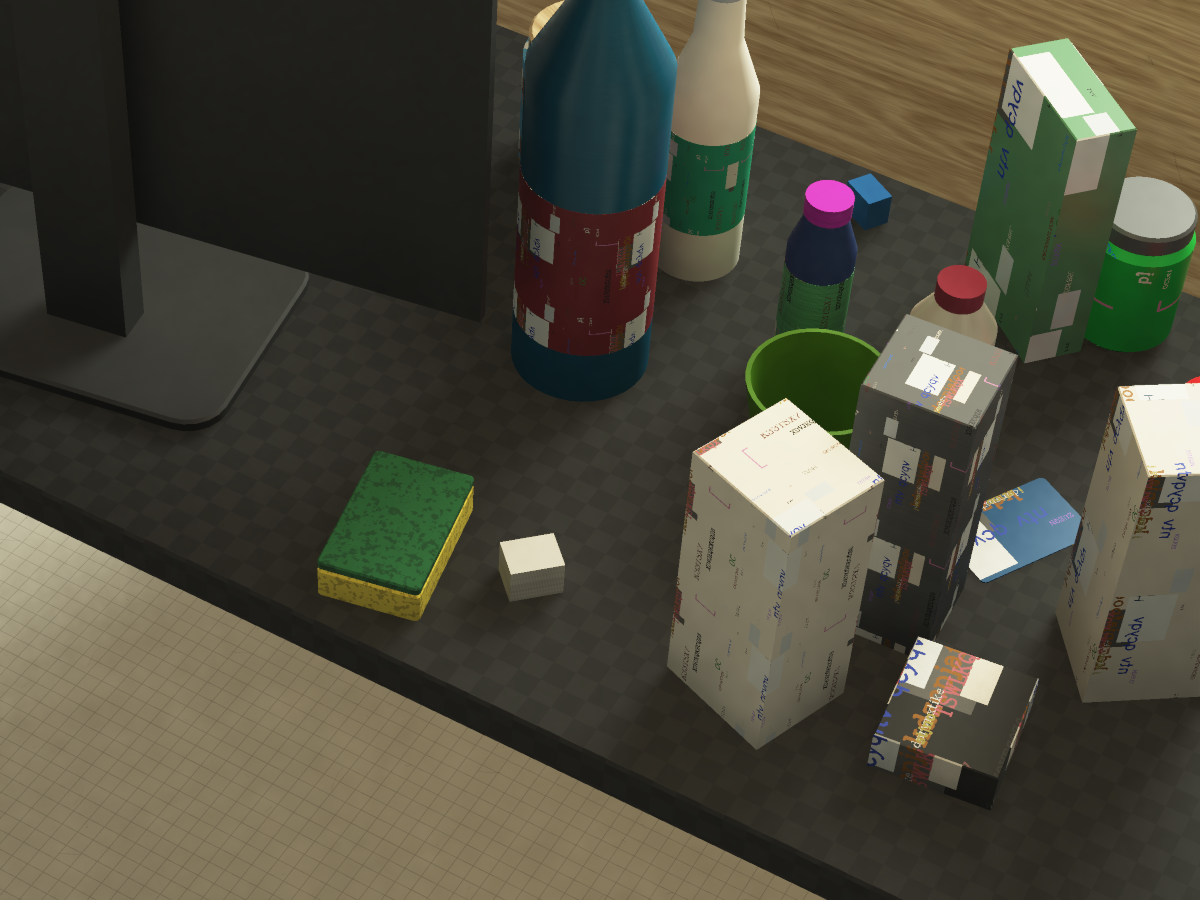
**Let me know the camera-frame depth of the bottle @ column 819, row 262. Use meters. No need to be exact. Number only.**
1.7

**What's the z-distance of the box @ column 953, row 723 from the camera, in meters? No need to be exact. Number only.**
1.5

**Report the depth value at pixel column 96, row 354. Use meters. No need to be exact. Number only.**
1.7

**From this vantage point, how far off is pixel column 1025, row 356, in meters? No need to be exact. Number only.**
1.8

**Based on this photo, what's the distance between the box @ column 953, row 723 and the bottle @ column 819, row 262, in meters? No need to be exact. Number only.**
0.3

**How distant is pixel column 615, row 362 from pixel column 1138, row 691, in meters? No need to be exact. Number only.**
0.4

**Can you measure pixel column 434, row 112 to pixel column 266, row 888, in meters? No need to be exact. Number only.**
1.1

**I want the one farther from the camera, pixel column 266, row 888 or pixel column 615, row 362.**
pixel column 266, row 888

